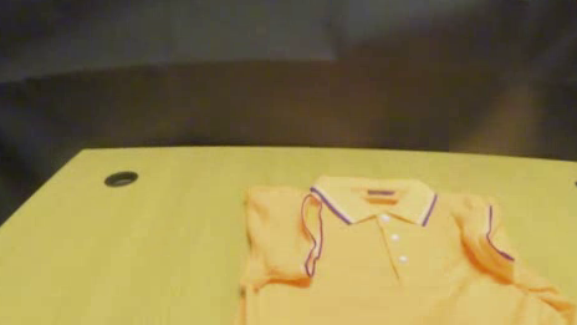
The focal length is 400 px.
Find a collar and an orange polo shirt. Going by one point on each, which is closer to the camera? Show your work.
Collar: at (358, 198), depth ≈ 56.5 cm
Orange polo shirt: at (397, 310), depth ≈ 36.6 cm
Depths: 36.6 < 56.5
Answer: orange polo shirt
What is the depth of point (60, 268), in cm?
41.3
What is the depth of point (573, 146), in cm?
74.2
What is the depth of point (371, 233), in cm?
49.4
